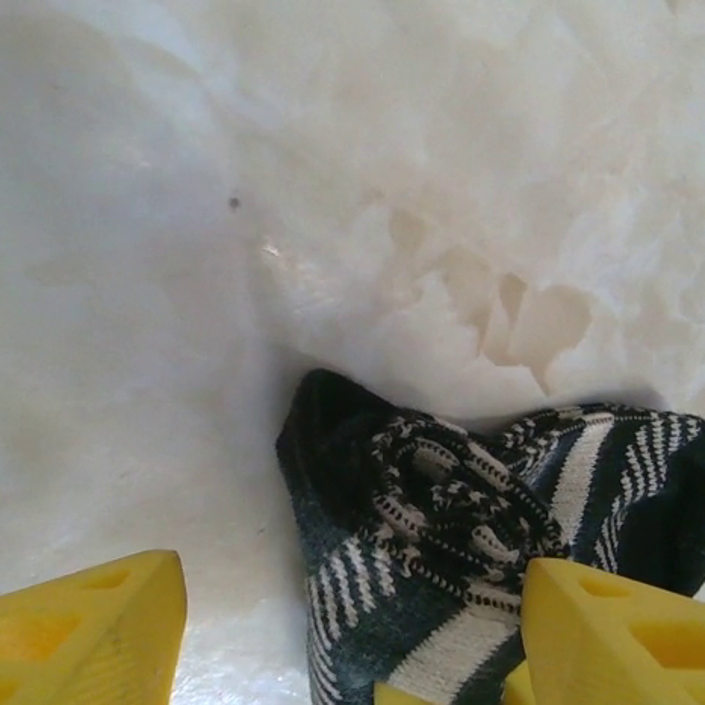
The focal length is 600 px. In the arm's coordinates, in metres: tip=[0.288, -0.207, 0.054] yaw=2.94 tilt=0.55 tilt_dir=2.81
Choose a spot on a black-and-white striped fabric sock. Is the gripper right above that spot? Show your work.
Black-and-white striped fabric sock: pixel (425, 518)
Going straight down, the gripper lands at: (298, 510)
Error right in the image ≈ 0.018 m
Error up in the image ≈ 0.002 m
Image right, in the arm's axes = (cos(yaw), sin(yaw)) = (cos(2.94), sin(2.94)) = (-0.980, 0.200)
Image up, in the arm's axes = (-sin(yaw), cos(yaw)) = (-0.200, -0.980)
Move = error right × image right + error up × image up = 0.018 × (-0.980, 0.200) + 0.002 × (-0.200, -0.980) = (-0.018, 0.002) m
Goal = tip + move = (0.288, -0.207) + (-0.018, 0.002) = (0.270, -0.205) m
Length of the move = √((-0.018)² + 0.002²) = 0.018 m
Lined up (within 0.02 m)? 0.018 < 0.02, so yes
